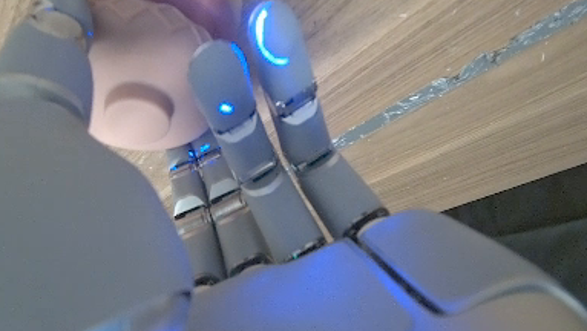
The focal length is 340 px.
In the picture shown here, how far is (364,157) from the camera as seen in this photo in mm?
330

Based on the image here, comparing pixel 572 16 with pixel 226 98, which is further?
pixel 572 16

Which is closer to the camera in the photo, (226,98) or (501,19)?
(226,98)

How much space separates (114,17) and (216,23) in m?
0.04

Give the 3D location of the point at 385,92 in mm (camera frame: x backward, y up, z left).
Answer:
(-256, 46, -62)

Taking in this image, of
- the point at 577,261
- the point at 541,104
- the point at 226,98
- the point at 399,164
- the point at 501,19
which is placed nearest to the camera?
the point at 226,98

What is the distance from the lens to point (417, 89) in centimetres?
26.0

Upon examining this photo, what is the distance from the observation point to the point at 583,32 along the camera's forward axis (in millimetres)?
244

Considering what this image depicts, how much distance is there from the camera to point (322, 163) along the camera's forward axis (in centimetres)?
12.0

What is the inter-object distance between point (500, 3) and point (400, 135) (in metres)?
0.12

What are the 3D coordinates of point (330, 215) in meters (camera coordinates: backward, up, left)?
(-0.109, -0.014, -0.010)

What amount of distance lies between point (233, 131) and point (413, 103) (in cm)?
19.6

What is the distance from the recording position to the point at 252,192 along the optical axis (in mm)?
118

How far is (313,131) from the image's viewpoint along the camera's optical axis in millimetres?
118

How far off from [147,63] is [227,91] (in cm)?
3.8

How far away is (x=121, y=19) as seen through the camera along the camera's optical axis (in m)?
0.11

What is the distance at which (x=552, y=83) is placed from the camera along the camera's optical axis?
0.926 feet
